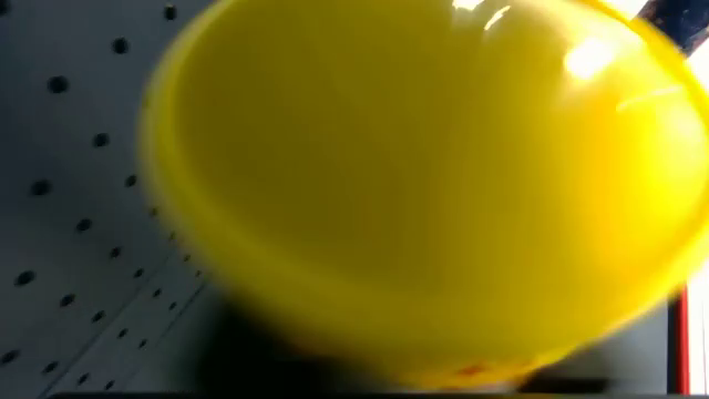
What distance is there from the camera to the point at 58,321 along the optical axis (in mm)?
164

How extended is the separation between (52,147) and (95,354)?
119 millimetres

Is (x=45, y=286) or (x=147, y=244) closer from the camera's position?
(x=45, y=286)

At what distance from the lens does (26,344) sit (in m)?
0.154

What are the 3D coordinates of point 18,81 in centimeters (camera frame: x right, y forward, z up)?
(-10.7, 11.5, 4.0)

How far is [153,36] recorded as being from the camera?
0.150 m

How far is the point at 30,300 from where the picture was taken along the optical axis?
0.148 metres

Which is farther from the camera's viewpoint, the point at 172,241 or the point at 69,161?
the point at 172,241

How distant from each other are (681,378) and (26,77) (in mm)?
357

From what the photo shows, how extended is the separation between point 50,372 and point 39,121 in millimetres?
122

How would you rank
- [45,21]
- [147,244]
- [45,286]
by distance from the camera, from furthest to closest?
[147,244] → [45,286] → [45,21]

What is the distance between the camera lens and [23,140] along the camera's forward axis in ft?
0.403

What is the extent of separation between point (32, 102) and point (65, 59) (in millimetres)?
18

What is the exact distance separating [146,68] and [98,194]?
58 millimetres

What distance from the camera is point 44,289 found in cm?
15.2

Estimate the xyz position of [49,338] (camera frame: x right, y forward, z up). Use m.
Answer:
(-0.137, 0.163, -0.059)

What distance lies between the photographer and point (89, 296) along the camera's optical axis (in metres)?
0.173

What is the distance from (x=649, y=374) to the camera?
0.727 ft

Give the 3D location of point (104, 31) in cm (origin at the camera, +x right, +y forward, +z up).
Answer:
(-9.1, 13.2, 6.5)

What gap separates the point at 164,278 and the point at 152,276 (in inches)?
0.40

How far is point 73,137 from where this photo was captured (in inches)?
5.41

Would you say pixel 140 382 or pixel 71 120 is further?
pixel 140 382

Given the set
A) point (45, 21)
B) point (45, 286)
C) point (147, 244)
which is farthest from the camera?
point (147, 244)
